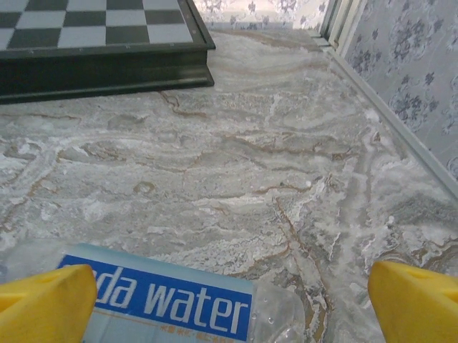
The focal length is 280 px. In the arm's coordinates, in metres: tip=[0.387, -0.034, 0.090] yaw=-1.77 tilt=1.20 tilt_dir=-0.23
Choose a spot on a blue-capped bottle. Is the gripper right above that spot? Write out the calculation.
Blue-capped bottle: pixel (152, 300)
Where the gripper would land: (230, 293)
Gap right in the picture ~ -0.028 m
Gap up in the picture ~ -0.004 m
Picture right, in the arm's axes = (cos(yaw), sin(yaw)) = (cos(-1.77), sin(-1.77)) = (-0.198, -0.980)
Picture up, in the arm's axes = (-sin(yaw), cos(yaw)) = (0.980, -0.198)
Move = gap right * picture right + gap up * picture up = -0.028 * (-0.198, -0.980) + (-0.004) * (0.980, -0.198) = (0.002, 0.028) m
Target = tip + move = (0.387, -0.034) + (0.002, 0.028) = (0.389, -0.006) m
Distance to move = sqrt(0.002**2 + 0.028**2) = 0.028 m
Lined up (within 0.02 m)? 0.028 >= 0.02, so no
